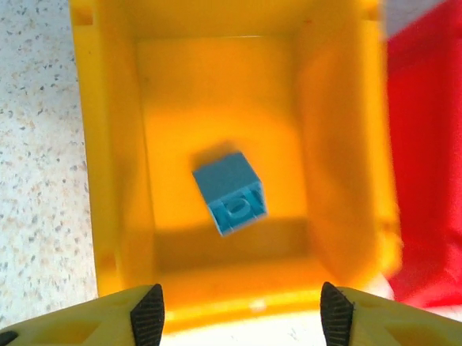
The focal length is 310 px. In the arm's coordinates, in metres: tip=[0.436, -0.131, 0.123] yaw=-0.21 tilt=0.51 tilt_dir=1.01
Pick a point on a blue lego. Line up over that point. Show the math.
Blue lego: pixel (231, 204)
Spot straight below the gripper: (213, 244)
Offset right in the picture ≈ 0.009 m
Offset up in the picture ≈ 0.026 m
Picture right, in the arm's axes = (cos(yaw), sin(yaw)) = (cos(-0.21), sin(-0.21)) = (0.978, -0.208)
Picture up, in the arm's axes = (-sin(yaw), cos(yaw)) = (0.208, 0.978)
Move = offset right × picture right + offset up × picture up = 0.009 × (0.978, -0.208) + 0.026 × (0.208, 0.978) = (0.014, 0.024) m
New position = tip + move = (0.436, -0.131) + (0.014, 0.024) = (0.450, -0.107) m
Length of the move = √(0.014² + 0.024²) = 0.028 m
Lined up before the move (within 0.02 m)? 0.028 ≥ 0.02, so no
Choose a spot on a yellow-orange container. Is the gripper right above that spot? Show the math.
Yellow-orange container: pixel (112, 158)
Spot straight below the gripper: (213, 244)
Offset right in the picture ≈ -0.044 m
Offset up in the picture ≈ 0.046 m
Picture right, in the arm's axes = (cos(yaw), sin(yaw)) = (cos(-0.21), sin(-0.21)) = (0.978, -0.208)
Picture up, in the arm's axes = (-sin(yaw), cos(yaw)) = (0.208, 0.978)
Move = offset right × picture right + offset up × picture up = -0.044 × (0.978, -0.208) + 0.046 × (0.208, 0.978) = (-0.033, 0.054) m
New position = tip + move = (0.436, -0.131) + (-0.033, 0.054) = (0.403, -0.077) m
Length of the move = √((-0.033)² + 0.054²) = 0.063 m
Lined up (within 0.02 m)? 0.063 ≥ 0.02, so no
